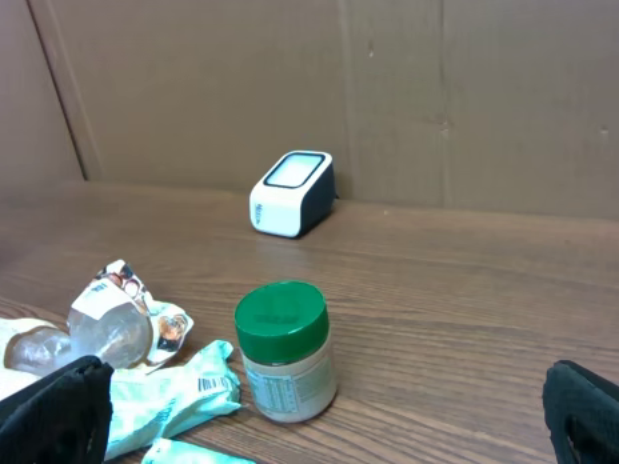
> Does the hand's line of travel pass the green-lidded jar at (x=280, y=312) at a distance of 2in or less? Answer yes or no.
No
> How far is the green-lidded jar at (x=280, y=312) beyond where the jaws currently end, along the gripper axis, in inches?
7.0in
